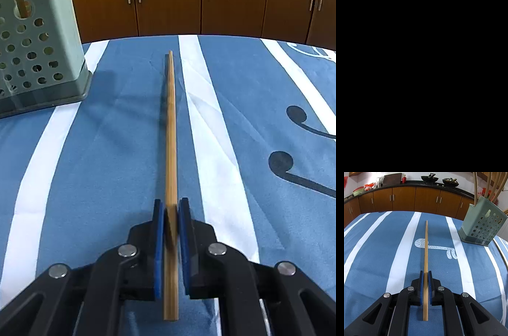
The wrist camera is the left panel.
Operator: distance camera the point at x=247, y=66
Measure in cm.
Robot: 23.6 centimetres
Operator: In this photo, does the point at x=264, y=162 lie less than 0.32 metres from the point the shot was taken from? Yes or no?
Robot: yes
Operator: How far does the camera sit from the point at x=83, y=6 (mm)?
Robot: 959 millimetres
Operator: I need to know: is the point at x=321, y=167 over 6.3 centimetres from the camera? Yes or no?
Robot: yes
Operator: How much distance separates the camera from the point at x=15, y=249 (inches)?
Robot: 4.6 inches
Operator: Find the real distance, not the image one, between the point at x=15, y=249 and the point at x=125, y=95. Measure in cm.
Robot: 16.3 centimetres
